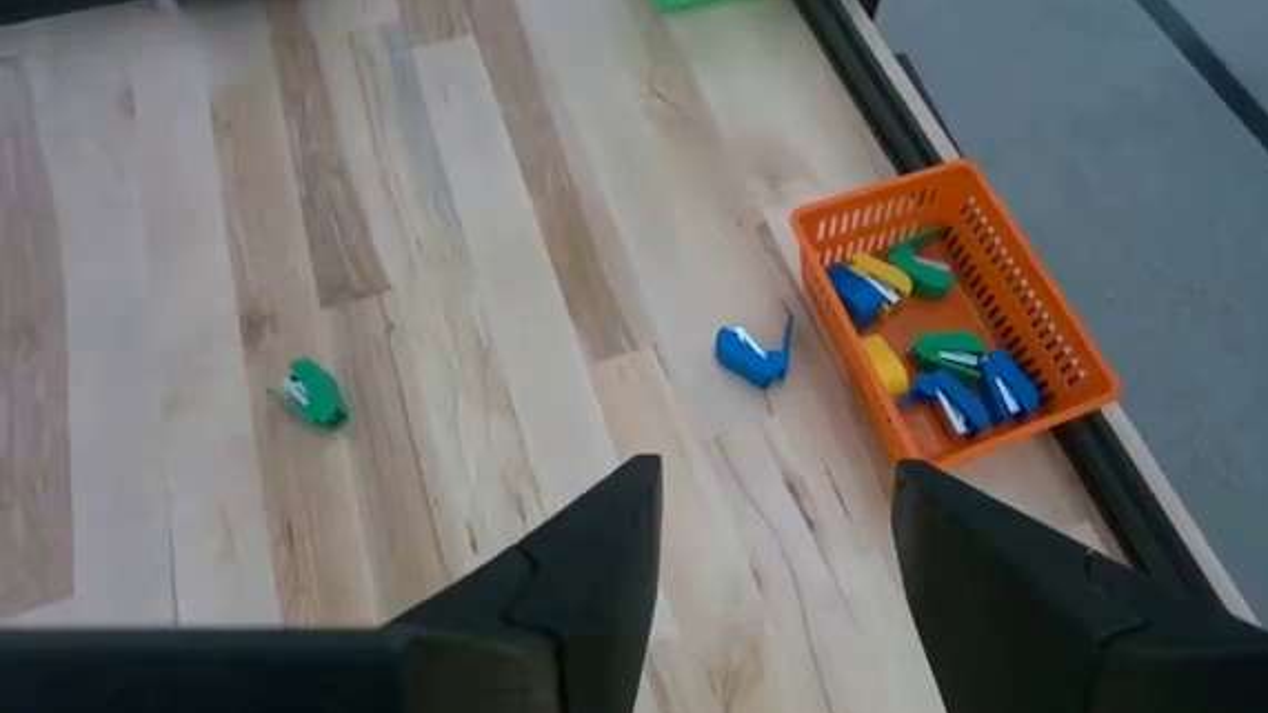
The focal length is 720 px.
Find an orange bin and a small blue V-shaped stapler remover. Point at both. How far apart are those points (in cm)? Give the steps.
Orange bin: pixel (1004, 303), depth ~ 39.9 cm
Small blue V-shaped stapler remover: pixel (762, 367), depth ~ 38.7 cm
Offset across the image ~ 14.0 cm
Depth offset = 39.9 - 38.7 = 1.2 cm
Total distance = sqrt(offset across the image**2 + depth offset**2) = sqrt(14.0**2 + 1.2**2) = 14.1 cm
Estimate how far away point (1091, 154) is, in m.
1.592
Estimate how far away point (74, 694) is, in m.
0.036
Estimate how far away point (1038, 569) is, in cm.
7.0
